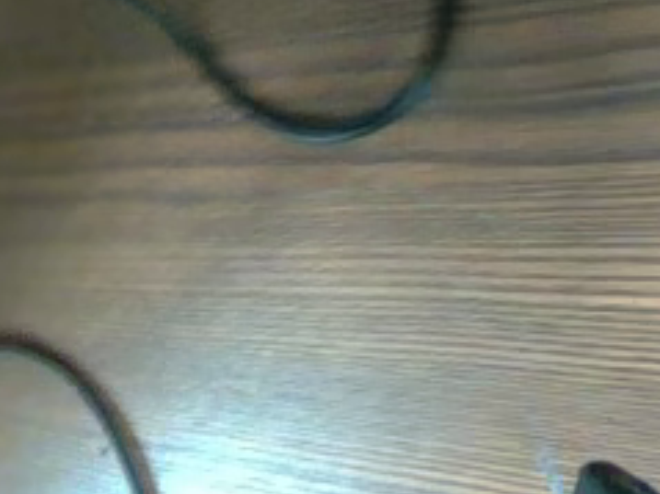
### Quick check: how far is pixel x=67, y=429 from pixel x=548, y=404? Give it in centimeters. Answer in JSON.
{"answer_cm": 15}

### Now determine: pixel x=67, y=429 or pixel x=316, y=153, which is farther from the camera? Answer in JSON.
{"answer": "pixel x=67, y=429"}

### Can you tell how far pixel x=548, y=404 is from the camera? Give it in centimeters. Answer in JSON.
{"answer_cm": 19}

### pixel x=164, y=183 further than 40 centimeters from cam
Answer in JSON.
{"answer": false}

